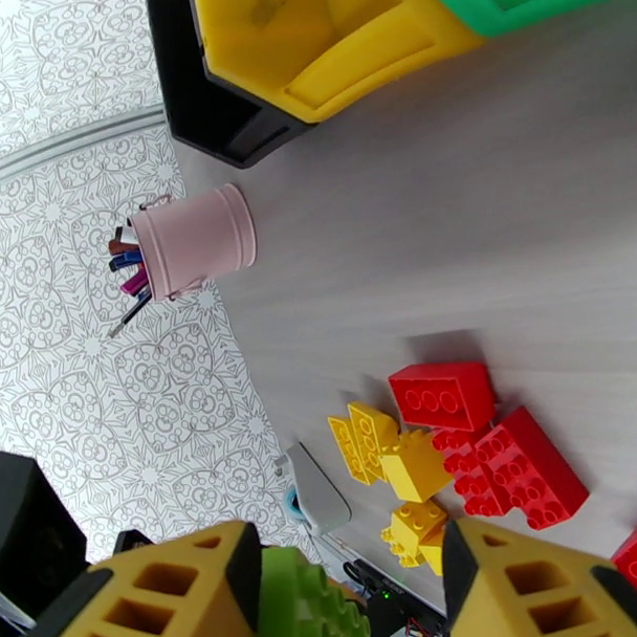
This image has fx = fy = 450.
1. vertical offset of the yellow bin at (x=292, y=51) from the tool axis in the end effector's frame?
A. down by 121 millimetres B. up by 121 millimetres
B
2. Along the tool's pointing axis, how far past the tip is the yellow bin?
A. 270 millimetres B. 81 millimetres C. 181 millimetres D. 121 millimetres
C
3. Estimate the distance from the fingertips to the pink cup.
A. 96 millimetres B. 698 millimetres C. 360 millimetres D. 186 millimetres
C
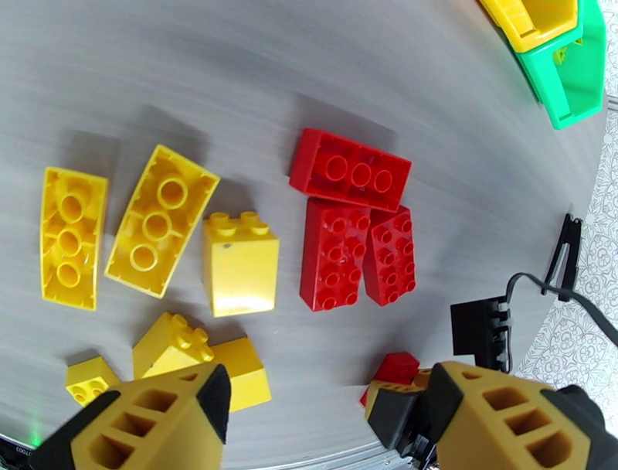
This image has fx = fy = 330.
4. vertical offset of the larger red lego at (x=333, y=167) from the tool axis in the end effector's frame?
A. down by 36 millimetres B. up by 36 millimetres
B
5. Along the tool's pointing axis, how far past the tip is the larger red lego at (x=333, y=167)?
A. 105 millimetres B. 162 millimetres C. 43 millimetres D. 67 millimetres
A
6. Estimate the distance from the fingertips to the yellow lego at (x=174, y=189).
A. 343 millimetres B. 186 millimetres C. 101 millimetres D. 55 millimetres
C
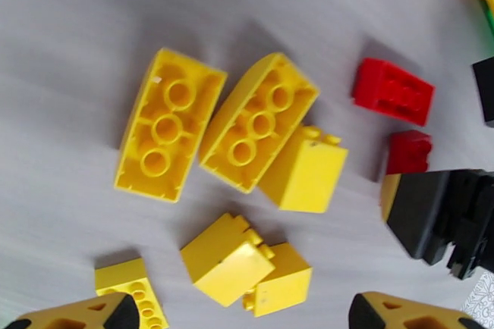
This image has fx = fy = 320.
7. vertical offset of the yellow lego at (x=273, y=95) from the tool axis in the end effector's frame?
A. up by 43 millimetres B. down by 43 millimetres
A
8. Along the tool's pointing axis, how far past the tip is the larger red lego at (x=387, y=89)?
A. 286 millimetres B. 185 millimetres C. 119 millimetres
C
